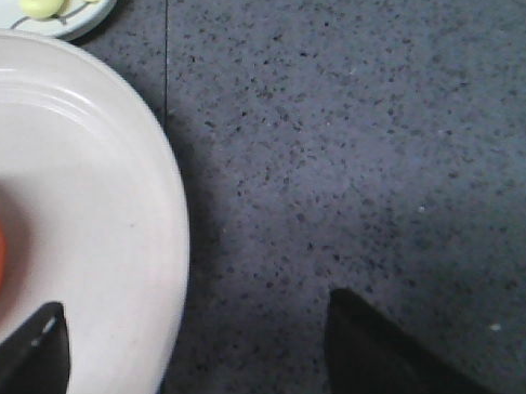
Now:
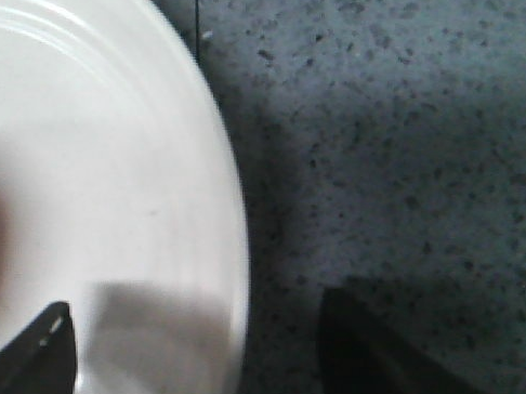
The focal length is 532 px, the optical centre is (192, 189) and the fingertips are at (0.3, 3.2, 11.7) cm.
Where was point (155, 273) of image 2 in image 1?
[132, 265]
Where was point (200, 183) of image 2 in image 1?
[162, 202]
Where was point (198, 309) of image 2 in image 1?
[159, 286]
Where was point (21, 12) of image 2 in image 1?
[47, 95]
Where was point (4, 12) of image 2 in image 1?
[36, 95]
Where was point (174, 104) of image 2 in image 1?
[148, 152]
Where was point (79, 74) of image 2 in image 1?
[85, 135]
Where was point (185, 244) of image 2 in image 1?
[152, 244]
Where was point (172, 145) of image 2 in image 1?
[146, 181]
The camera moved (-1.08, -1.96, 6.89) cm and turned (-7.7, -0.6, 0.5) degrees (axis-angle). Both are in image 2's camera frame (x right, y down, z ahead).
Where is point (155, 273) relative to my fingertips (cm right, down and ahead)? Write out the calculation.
Same point in image 1: (132, 265)
Lens distortion: small
With the camera's turn undone = (132, 265) rotated by (7.7, 0.6, -0.5) degrees = (139, 193)
Disparity in y = 193 - 273 = -80 px
Pixels from centre = 193 - 189 = 4 px
Depth = (focal length * move down - pixels from centre * move ahead) / disparity = (532 * (-1.96) - 4 * 6.89) / (-80) = (-1042.72 - 27.56) / (-80) = -1070.28 / (-80) = 13.4 cm
Right of the camera = (x - centre x) * depth / focal length = (155 - 192) * 13.4 / 532 = -0.9 cm
Down from the camera = (y - centre y) * depth / focal length = (273 - 189) * 13.4 / 532 = 2.1 cm
Offset = (right, down, depth) - fingertips = (-0.9, 2.1, 13.4) - (0.3, 3.2, 11.7) = (-1.2, -1.1, 1.7) cm
Between the fingers? no
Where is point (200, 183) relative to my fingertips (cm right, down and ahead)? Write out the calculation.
Same point in image 1: (162, 202)
Lens distortion: small
With the camera's turn undone = (162, 202) rotated by (7.7, 0.6, -0.5) degrees = (167, 131)
Disparity in y = 131 - 183 = -52 px
Pixels from centre = 131 - 189 = -58 px
Depth = (focal length * move down - pixels from centre * move ahead) / disparity = (532 * (-1.96) - (-58) * 6.89) / (-52) = (-1042.72 - (-399.62)) / (-52) = -643.1 / (-52) = 12.4 cm
Right of the camera = (x - centre x) * depth / focal length = (200 - 192) * 12.4 / 532 = 0.2 cm
Down from the camera = (y - centre y) * depth / focal length = (183 - 189) * 12.4 / 532 = -0.1 cm
Offset = (right, down, depth) - fingertips = (0.2, -0.1, 12.4) - (0.3, 3.2, 11.7) = (-0.1, -3.3, 0.7) cm
Between the fingers? no
